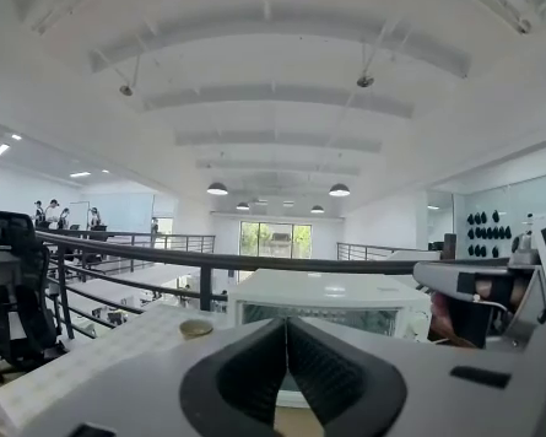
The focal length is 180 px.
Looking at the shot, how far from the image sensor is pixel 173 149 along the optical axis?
4672 millimetres

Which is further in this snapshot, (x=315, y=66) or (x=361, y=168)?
(x=361, y=168)

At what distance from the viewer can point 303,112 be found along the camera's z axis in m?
3.507

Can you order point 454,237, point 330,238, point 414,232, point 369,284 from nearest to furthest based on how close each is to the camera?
point 369,284
point 454,237
point 414,232
point 330,238

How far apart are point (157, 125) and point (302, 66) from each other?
3.572 metres

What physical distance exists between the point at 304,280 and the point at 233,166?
5494mm

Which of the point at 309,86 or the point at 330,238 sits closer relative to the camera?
the point at 309,86

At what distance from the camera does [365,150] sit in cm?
425.9

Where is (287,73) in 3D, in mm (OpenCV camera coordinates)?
(218, -2387, 2583)

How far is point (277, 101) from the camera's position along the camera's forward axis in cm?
309.0

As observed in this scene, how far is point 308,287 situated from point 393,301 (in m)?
0.180

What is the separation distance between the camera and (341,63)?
87.27 inches

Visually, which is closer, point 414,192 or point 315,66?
point 315,66

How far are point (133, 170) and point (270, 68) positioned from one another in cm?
352.4

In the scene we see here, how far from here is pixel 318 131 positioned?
4189 millimetres

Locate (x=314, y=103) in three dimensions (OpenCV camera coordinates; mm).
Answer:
(778, -2206, 3172)

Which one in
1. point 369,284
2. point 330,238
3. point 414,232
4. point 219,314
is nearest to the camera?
point 369,284

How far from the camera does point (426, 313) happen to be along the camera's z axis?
0.276 m

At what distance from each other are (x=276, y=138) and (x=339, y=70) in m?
2.317

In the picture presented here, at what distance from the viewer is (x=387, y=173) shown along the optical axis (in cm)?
420.9

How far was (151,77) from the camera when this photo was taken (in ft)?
8.228

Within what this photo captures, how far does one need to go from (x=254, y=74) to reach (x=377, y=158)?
12.533ft

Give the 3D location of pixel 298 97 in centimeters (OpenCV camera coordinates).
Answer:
(45.4, -222.6, 303.9)
